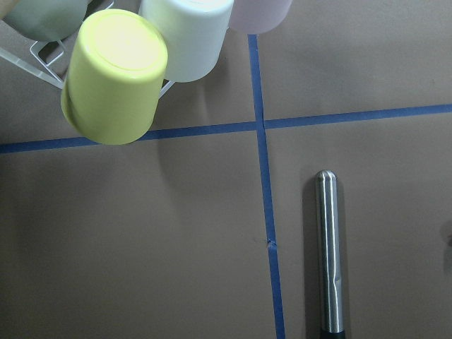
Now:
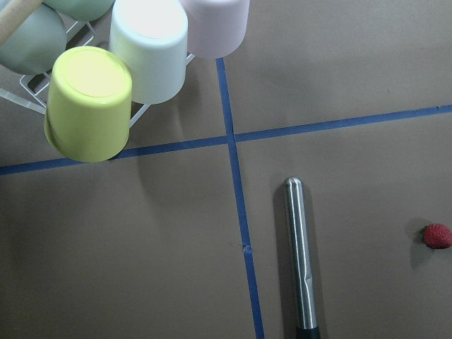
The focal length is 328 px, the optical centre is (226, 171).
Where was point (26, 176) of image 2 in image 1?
[34, 156]
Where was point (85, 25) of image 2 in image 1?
out of view
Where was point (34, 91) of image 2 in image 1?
[45, 61]
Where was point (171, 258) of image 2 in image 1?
[190, 251]
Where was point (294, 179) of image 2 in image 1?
[327, 173]
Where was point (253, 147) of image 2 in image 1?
[284, 136]
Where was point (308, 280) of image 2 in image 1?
[337, 280]
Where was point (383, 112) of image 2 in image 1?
[426, 104]
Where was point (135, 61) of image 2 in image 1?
[173, 30]
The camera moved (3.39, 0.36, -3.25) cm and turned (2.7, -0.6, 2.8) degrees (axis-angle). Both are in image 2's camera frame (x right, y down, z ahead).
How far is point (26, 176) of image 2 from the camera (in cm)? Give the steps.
Match in image 1: (34, 156)
Lens distortion: small
Corrected for the turn = (34, 156) rotated by (-2.7, 0.6, -2.8) degrees = (39, 181)
Shift in x = 39 - 26 = 13 px
Pixels from centre = 39 - 226 = -187 px
Depth = (focal length · move right - pixels from centre · move ahead) / shift = (328 · 3.39 - (-187) · (-3.25)) / 13 = (1111.92 - 607.75) / 13 = 504.17 / 13 = 38.8 cm
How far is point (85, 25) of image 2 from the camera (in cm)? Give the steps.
Match in image 1: out of view, so can't triangulate
Estimated depth ≈ 39.7 cm
